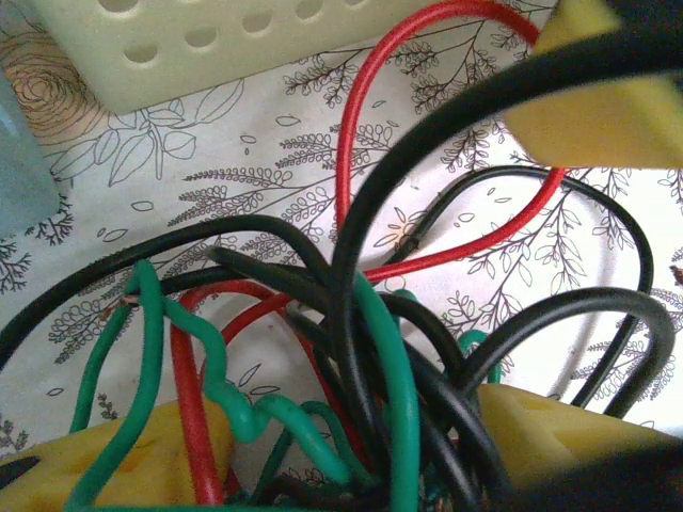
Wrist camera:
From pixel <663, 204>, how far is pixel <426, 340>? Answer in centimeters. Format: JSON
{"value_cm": 9.5}
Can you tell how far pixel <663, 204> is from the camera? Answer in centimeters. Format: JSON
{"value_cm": 13.6}
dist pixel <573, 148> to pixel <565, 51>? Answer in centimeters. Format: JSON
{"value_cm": 3.9}
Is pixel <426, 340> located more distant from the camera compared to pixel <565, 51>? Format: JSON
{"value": true}
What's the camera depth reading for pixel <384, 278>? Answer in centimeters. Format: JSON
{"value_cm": 11.1}
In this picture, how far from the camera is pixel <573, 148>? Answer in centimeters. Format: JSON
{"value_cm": 7.8}
